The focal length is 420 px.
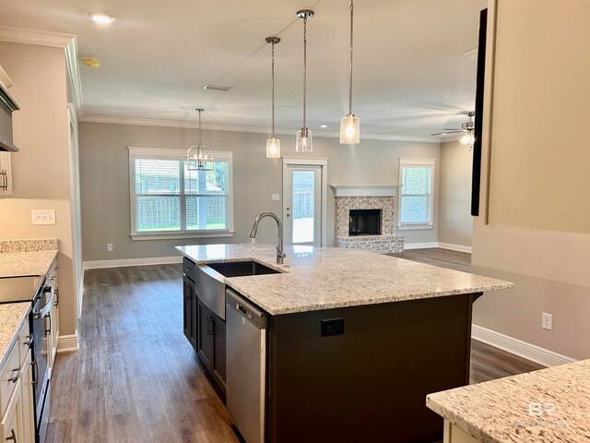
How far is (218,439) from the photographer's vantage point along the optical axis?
234cm

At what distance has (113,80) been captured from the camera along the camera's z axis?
4.69 meters

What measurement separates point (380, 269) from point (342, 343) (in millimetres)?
804

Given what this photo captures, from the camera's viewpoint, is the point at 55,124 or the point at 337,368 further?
the point at 55,124

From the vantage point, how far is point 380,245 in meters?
9.02

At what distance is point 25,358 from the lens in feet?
5.85

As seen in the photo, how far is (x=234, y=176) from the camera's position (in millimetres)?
8047

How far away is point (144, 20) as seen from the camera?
3064 millimetres

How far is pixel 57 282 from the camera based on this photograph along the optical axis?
3.43 metres

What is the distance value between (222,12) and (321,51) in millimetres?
1111

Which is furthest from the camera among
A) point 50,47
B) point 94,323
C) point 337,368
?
point 94,323

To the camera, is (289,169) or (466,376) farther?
(289,169)

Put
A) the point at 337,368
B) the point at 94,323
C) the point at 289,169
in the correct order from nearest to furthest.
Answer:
the point at 337,368 < the point at 94,323 < the point at 289,169

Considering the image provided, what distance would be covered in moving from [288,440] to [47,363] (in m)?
1.64

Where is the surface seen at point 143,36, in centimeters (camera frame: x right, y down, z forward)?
(-123, -150, 338)

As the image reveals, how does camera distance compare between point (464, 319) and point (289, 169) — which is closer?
point (464, 319)

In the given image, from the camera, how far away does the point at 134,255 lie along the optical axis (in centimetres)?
737

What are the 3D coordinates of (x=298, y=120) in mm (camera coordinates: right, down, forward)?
(58, -1813, 7461)

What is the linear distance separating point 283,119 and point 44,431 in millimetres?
6054

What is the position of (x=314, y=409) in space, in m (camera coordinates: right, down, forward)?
(0.10, 0.90, 2.00)

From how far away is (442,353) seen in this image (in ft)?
7.52

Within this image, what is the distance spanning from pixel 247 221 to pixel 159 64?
174 inches

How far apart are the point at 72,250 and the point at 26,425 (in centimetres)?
204
